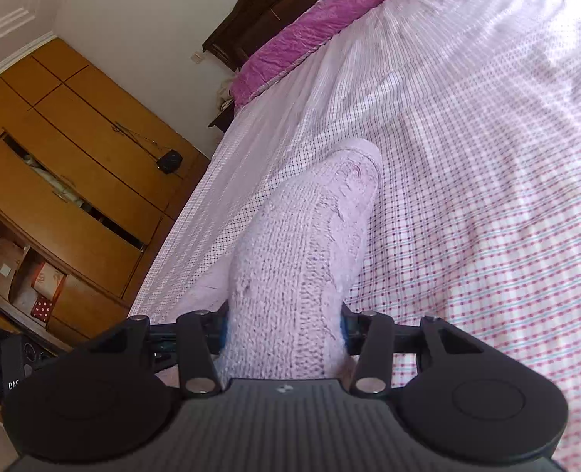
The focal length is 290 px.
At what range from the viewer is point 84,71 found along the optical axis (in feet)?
6.059

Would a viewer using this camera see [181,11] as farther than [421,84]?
Yes

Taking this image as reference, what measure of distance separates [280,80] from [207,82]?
46.13 inches

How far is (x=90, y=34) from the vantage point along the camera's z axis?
1.663 meters

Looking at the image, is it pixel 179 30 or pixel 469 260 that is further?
pixel 179 30

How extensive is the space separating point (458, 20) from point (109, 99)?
2.703 m

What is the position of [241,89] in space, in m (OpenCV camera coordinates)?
(-0.267, -0.798, 1.413)

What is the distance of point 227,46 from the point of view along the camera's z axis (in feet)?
5.818

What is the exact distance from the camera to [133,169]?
209.3 cm

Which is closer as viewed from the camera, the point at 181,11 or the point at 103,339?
the point at 103,339

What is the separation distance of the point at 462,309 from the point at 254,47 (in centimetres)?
211.1

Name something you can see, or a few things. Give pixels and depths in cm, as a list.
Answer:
- bedsheet (479, 183): 19.6 cm

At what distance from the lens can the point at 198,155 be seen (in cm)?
265.6

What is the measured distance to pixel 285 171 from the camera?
1.510 feet

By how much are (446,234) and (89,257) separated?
210.7cm

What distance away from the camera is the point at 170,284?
1.976 feet

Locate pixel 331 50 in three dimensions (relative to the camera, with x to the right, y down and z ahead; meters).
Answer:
(0.154, -0.686, 0.902)

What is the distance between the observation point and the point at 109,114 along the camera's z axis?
2.006 meters
